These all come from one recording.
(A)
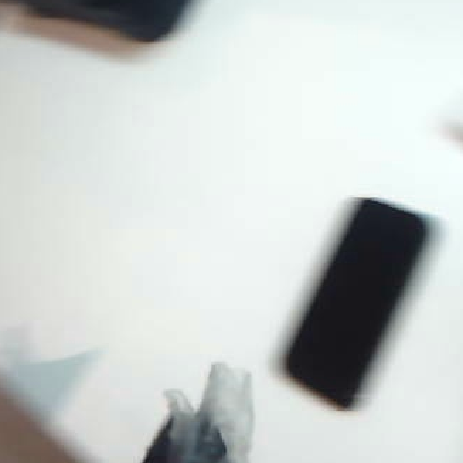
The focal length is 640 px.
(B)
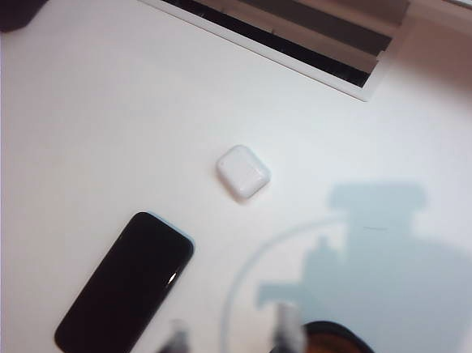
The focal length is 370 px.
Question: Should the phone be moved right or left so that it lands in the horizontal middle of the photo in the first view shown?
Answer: left

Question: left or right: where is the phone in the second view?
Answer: left

